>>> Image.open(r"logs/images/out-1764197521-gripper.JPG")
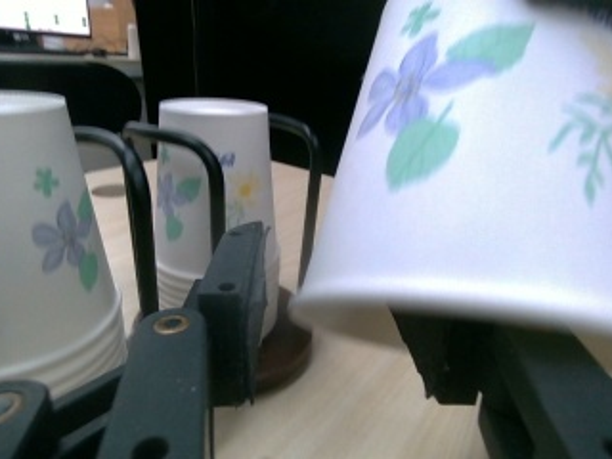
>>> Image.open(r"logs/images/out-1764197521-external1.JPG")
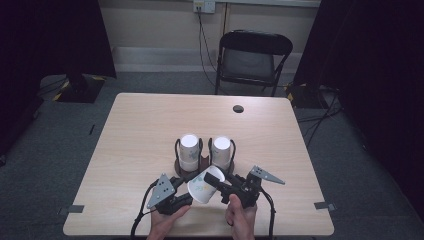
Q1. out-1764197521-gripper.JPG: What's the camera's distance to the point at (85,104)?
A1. I'd say 91.7 centimeters.

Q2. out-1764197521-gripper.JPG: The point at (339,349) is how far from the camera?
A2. 25.3 centimeters, roughly.

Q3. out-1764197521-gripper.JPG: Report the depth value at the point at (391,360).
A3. It's about 24.7 centimeters away.

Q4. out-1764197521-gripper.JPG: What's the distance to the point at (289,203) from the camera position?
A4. Close to 48.0 centimeters.

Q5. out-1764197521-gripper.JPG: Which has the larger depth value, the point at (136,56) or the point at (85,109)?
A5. the point at (136,56)

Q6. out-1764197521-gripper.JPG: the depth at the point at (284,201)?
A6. Around 48.8 centimeters.

